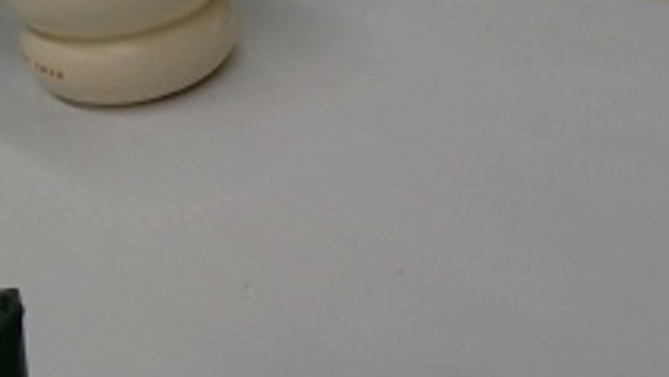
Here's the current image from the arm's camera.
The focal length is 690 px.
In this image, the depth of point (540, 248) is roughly 23 cm.
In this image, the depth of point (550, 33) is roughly 36 cm.
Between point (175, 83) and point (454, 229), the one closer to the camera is point (454, 229).
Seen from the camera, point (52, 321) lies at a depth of 22 cm.
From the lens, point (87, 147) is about 29 cm away.
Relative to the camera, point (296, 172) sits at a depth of 27 cm.
